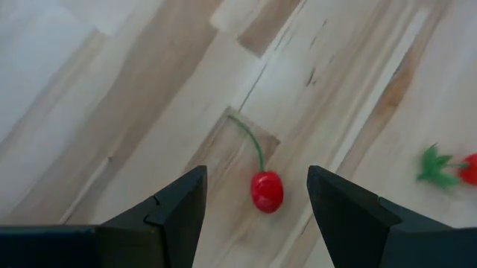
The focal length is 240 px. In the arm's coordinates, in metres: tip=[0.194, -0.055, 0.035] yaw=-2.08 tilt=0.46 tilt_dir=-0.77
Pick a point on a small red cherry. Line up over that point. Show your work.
Small red cherry: at (267, 190)
Where the gripper would land: (245, 172)
Offset right in the picture ≈ 0.013 m
Offset up in the picture ≈ -0.010 m
Picture right, in the arm's axes = (cos(yaw), sin(yaw)) = (cos(-2.08), sin(-2.08)) = (-0.487, -0.873)
Picture up, in the arm's axes = (-sin(yaw), cos(yaw)) = (0.873, -0.487)
Move = offset right × picture right + offset up × picture up = 0.013 × (-0.487, -0.873) + (-0.010) × (0.873, -0.487) = (-0.015, -0.006) m
Target = tip + move = (0.194, -0.055) + (-0.015, -0.006) = (0.179, -0.061) m
Length of the move = √((-0.015)² + (-0.006)²) = 0.016 m
Lined up to begin with (within 0.02 m)? 0.016 < 0.02, so yes
